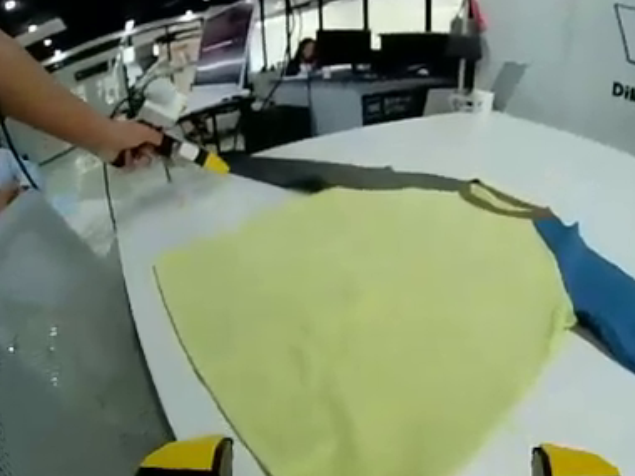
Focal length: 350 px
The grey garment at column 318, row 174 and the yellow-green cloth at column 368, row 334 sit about 14.3 inches from each other.
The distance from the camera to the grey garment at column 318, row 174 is 22.4 inches.
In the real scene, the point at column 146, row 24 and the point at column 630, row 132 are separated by 258.7 inches, point to point.
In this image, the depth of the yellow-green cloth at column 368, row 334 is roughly 10.0 inches.
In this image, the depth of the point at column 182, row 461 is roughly 3.2 inches.
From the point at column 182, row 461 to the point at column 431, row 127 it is 35.2 inches.
